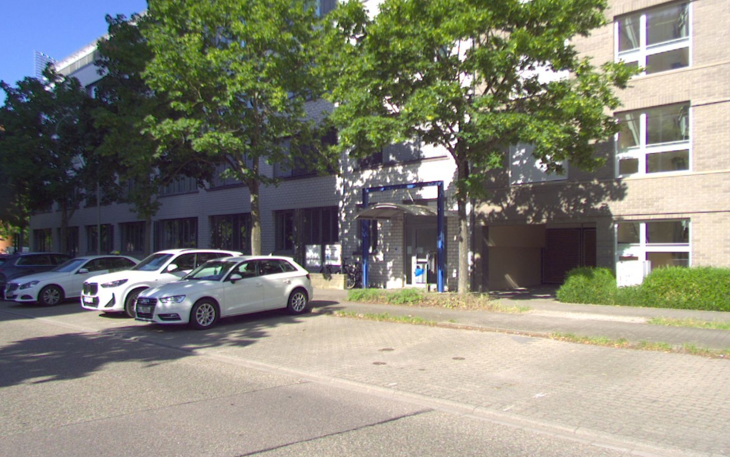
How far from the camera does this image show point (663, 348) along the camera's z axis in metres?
7.90

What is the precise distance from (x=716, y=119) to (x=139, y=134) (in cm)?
1685

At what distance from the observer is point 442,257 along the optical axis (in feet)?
60.3

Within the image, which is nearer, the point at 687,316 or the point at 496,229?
the point at 687,316

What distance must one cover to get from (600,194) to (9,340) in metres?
15.5

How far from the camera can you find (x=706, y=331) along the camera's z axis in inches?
347

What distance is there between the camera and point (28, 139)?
26973 millimetres

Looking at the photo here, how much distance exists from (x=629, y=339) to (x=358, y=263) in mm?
15043

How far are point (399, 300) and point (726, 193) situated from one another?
361 inches

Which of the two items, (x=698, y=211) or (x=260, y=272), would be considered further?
(x=698, y=211)

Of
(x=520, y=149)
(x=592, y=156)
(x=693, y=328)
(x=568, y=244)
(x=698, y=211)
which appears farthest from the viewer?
(x=568, y=244)

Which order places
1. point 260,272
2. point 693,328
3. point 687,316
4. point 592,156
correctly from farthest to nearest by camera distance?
point 592,156 → point 260,272 → point 687,316 → point 693,328

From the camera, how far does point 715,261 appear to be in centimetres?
1244

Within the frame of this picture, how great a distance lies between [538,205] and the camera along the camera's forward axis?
700 inches

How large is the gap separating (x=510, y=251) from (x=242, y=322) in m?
12.9

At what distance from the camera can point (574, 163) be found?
1706 cm

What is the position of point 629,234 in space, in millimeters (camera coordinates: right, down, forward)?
(7864, 169, 16040)

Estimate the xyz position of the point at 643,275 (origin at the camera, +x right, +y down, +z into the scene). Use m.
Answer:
(6.77, 1.12, 13.11)

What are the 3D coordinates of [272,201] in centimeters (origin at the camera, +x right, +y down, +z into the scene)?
(-462, -127, 2674)

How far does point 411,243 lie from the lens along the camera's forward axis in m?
21.3

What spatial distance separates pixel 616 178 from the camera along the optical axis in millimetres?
16254

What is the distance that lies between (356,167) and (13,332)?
592 inches

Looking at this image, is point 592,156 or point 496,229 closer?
point 592,156
